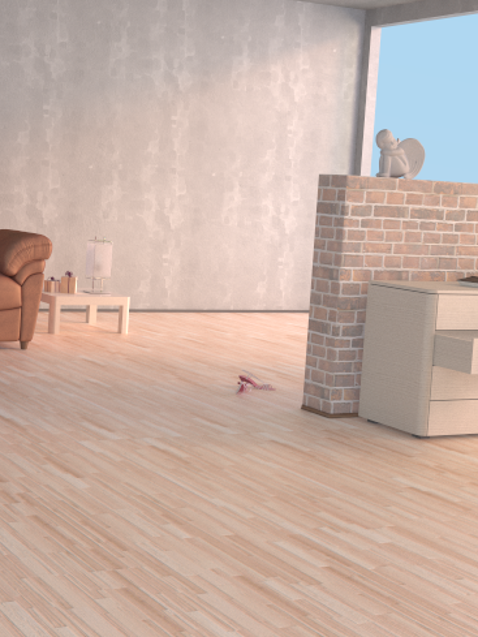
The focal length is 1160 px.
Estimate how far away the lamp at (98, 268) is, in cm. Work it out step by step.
Edge pixels: (95, 238), (92, 291)
Physical span ≈ 34.9 cm
Span in the image = sqrt((95 - 92)^2 + (291 - 238)^2) = 53 px
Distance from the camera = focal length * physical span / span in the image = 1160 * 34.9 / 53 = 763.8 cm
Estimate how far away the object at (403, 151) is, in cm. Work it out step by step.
Edge pixels: (387, 129), (388, 177)
Physical span ≈ 21.6 cm
Span in the image = sqrt((388 - 387)^2 + (177 - 129)^2) = 48 px
Distance from the camera = focal length * physical span / span in the image = 1160 * 21.6 / 48 = 522.0 cm
